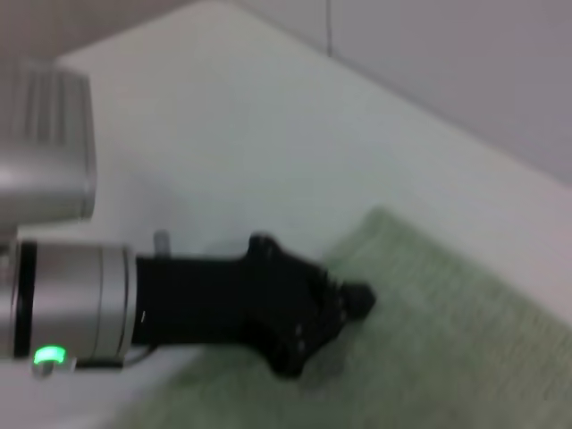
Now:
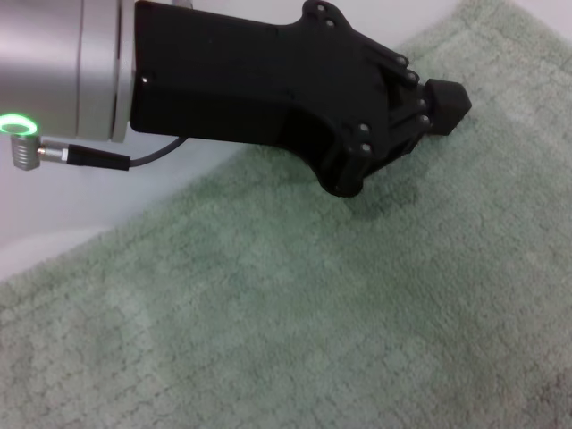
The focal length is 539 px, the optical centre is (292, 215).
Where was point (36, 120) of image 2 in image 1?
[65, 348]
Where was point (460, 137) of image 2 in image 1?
[374, 320]
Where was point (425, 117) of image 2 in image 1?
[344, 312]
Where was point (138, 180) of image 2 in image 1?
[126, 377]
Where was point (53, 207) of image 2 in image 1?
[55, 407]
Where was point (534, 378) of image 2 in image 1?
out of view
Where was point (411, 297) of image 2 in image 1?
out of view
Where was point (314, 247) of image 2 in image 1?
[272, 421]
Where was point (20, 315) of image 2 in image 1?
out of view
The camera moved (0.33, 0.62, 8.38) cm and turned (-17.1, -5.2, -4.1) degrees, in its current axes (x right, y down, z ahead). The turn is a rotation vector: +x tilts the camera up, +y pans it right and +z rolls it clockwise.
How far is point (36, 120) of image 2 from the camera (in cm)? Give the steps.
In image 1: (65, 348)
Lens distortion: small
With the camera's turn undone = (65, 348) rotated by (17.1, 5.2, 4.1) degrees = (123, 169)
Shift in x = 123 - 36 = 87 px
Pixels from centre = 123 - 292 = -169 px
Depth = (focal length × move right - pixels from centre × move ahead) / shift = (539 × 0.33 - (-169) × 8.38) / 87 = (177.87 - (-1416.22)) / 87 = 1594.09 / 87 = 18.3 cm
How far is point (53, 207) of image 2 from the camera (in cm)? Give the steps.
In image 1: (55, 407)
Lens distortion: small
With the camera's turn undone = (55, 407) rotated by (17.1, 5.2, 4.1) degrees = (116, 221)
Shift in x = 116 - 53 = 63 px
Pixels from centre = 116 - 292 = -176 px
Depth = (focal length × move right - pixels from centre × move ahead) / shift = (539 × 0.33 - (-176) × 8.38) / 63 = (177.87 - (-1474.88)) / 63 = 1652.75 / 63 = 26.2 cm
